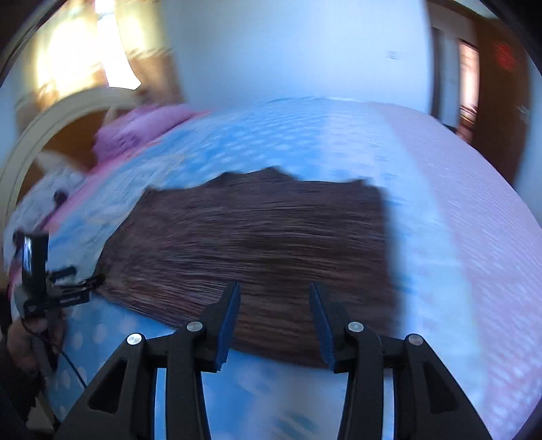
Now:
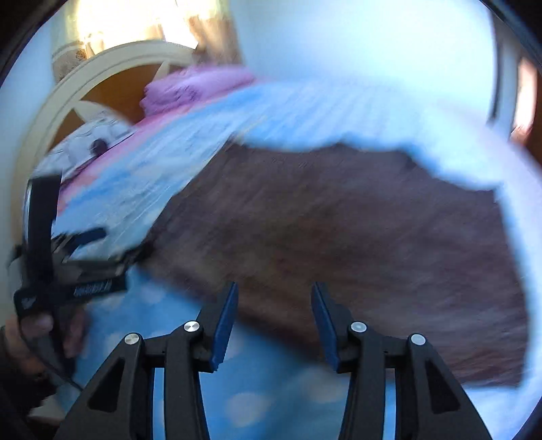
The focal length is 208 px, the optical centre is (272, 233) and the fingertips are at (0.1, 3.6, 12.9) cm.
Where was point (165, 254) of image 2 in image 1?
[112, 281]
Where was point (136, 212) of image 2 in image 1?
[90, 252]
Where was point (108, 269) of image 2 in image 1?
[78, 288]
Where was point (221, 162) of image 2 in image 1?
[140, 207]
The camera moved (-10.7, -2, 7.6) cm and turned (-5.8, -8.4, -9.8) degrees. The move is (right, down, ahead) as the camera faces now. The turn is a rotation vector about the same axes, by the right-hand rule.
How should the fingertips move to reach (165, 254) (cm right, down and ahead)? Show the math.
Same point in image 1: (112, 281)
Lens distortion: too large to triangulate
Estimated depth ≈ 18.8 cm
Right of the camera ≈ -10.7 cm
Down from the camera ≈ 2.1 cm
From the fingertips = (right, down, depth) - fingertips = (-10.7, 2.1, 18.8) - (0.1, 3.6, 12.9) = (-10.8, -1.5, 5.9) cm
Is that point where the fingertips would close? no
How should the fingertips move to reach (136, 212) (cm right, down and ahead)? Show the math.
Same point in image 1: (90, 252)
Lens distortion: too large to triangulate
Estimated depth ≈ 25.0 cm
Right of the camera ≈ -19.5 cm
Down from the camera ≈ -3.0 cm
From the fingertips = (right, down, depth) - fingertips = (-19.5, -3.0, 25.0) - (0.1, 3.6, 12.9) = (-19.6, -6.6, 12.1) cm
Is that point where the fingertips would close? no
